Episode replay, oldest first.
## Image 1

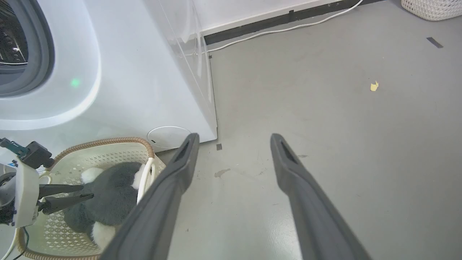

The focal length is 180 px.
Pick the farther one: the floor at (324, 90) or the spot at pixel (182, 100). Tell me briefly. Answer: The floor at (324, 90).
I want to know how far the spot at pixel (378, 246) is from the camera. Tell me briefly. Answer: Depth: 332 millimetres.
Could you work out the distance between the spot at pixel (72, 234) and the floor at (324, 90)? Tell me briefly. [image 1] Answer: approx 798 millimetres
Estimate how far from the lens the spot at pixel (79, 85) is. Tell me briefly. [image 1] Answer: Depth: 312 millimetres.
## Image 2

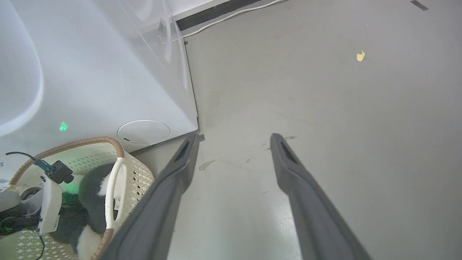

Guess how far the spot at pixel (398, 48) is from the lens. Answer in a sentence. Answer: I'd estimate 483 millimetres.
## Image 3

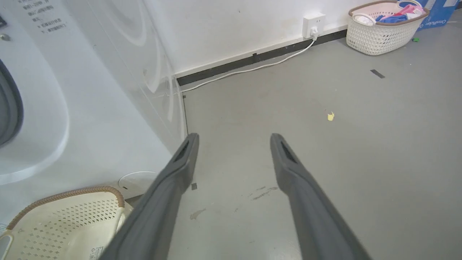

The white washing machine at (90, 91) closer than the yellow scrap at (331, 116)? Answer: yes
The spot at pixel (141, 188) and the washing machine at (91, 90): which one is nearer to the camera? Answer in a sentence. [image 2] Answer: The nearer one is the washing machine at (91, 90).
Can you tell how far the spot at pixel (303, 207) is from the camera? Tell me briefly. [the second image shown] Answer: 69 millimetres, roughly.
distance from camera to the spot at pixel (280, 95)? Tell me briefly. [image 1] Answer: About 583 millimetres.
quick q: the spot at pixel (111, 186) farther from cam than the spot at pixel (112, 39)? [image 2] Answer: yes
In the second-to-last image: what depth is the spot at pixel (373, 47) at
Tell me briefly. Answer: About 504 millimetres from the camera.
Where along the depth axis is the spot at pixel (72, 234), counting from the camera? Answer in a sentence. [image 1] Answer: That's 406 millimetres.
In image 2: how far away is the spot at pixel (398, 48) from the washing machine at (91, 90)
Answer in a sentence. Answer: My estimate is 757 millimetres.
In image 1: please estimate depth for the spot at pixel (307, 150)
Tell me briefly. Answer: 470 millimetres or so.
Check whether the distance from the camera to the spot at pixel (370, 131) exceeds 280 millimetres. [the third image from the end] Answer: yes
